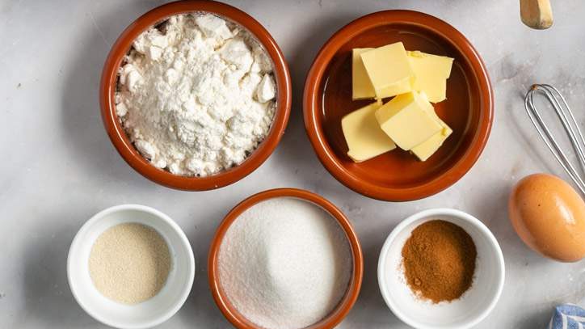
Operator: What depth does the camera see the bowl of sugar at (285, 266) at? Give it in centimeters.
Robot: It's about 70.1 centimeters away.
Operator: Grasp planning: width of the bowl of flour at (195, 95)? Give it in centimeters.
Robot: Roughly 11.4 centimeters.
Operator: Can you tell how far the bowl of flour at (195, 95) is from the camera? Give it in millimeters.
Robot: It's 679 millimeters away.
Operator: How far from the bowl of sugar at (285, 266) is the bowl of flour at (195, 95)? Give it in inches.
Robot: They're about 4.7 inches apart.
